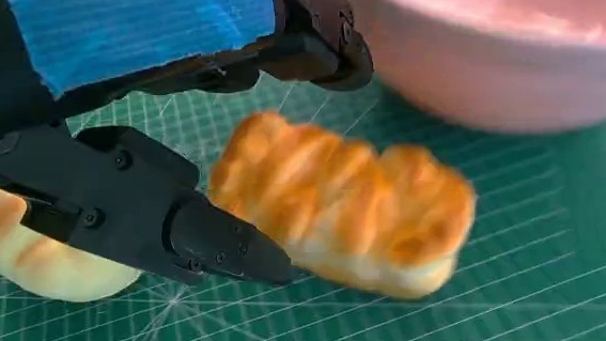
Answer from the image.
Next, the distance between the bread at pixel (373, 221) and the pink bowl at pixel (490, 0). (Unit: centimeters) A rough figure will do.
19 centimeters.

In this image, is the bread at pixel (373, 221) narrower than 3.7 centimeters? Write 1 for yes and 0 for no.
0

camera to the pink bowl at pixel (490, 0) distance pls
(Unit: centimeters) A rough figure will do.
28 centimeters.

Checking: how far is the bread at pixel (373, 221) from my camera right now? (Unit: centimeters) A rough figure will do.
17 centimeters.

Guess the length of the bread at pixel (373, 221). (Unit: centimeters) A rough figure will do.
11 centimeters.

